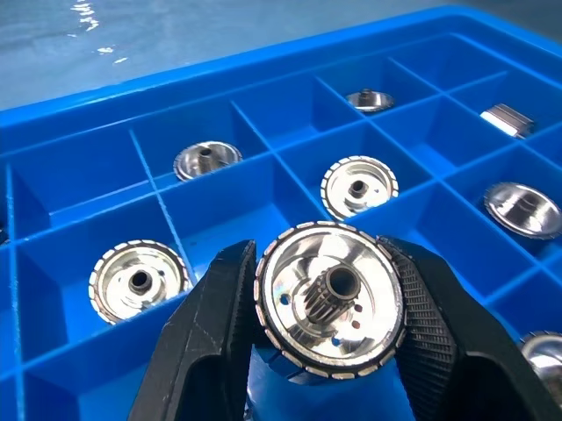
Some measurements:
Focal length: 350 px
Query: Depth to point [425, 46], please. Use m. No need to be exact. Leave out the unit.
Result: 0.23
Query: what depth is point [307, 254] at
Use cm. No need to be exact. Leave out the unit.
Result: 9
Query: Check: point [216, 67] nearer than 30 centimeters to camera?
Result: Yes.
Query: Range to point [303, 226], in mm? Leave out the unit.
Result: 92
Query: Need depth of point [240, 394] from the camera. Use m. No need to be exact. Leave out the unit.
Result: 0.07
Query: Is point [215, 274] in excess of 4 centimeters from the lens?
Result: Yes.
